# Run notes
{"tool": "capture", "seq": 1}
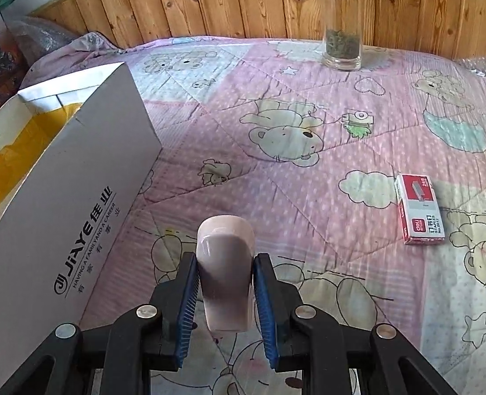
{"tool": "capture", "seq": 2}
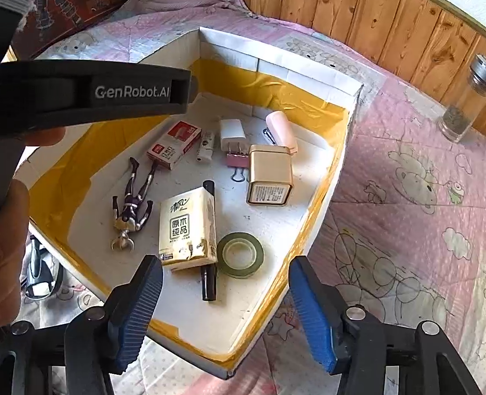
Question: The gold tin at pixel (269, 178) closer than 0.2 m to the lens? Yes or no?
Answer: No.

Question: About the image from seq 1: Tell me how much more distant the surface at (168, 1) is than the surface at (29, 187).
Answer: Approx. 0.334 m.

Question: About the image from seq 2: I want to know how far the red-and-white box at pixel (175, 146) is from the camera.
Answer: Approx. 0.325 m.

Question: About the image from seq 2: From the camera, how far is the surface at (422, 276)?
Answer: Approx. 0.274 m.

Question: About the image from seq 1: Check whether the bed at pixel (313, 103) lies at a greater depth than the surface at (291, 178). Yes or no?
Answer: Yes.

